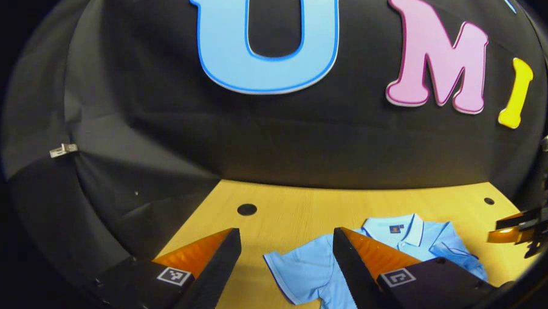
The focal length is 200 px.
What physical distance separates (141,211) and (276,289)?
0.53 metres

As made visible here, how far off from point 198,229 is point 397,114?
1.839ft

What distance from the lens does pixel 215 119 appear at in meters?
0.45

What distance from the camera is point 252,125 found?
44.2 cm

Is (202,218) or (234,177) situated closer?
(202,218)

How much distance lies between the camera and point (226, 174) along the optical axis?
59.3cm

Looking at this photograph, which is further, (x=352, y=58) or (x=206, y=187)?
(x=206, y=187)

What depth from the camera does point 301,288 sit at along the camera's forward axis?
26.4cm

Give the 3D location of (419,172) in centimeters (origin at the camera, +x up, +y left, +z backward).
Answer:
(-6.9, -43.4, -47.2)

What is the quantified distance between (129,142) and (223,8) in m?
0.49

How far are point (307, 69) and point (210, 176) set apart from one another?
1.533ft

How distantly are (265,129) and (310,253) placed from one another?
322mm

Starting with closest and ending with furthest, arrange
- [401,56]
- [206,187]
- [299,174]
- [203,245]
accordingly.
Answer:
[203,245] < [401,56] < [299,174] < [206,187]

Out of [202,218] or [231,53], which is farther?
[202,218]

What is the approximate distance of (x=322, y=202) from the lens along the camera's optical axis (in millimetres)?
527

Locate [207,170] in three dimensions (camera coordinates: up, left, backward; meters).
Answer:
(-0.056, 0.206, -0.583)

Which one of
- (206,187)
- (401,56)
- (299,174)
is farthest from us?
(206,187)

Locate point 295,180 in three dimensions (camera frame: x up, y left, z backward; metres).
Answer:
(-0.084, -0.061, -0.558)

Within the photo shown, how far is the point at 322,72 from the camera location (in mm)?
337

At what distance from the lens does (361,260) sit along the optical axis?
3.55 inches

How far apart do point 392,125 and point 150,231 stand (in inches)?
31.97

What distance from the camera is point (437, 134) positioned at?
378mm

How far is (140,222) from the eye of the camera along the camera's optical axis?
513 millimetres
